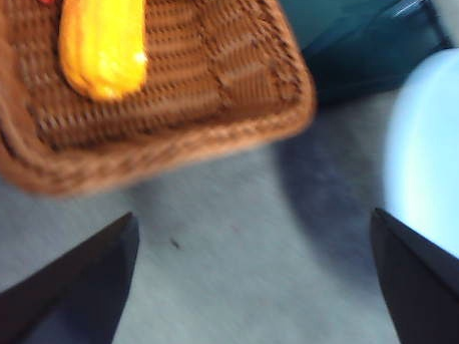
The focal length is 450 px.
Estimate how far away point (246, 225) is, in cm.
32.1
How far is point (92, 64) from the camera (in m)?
0.254
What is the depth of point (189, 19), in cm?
35.3
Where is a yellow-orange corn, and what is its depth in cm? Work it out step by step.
Position in the image: (102, 55)
Endpoints: (63, 3), (144, 1)
Apparent size = √((144 - 63)² + (3 - 1)²) = 81 px
Actual size ≈ 4.7 cm
Depth = focal length · actual size / apparent size = 450 · 4.7 / 81 = 26.1 cm
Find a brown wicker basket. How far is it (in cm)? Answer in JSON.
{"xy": [230, 88], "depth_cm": 33.6}
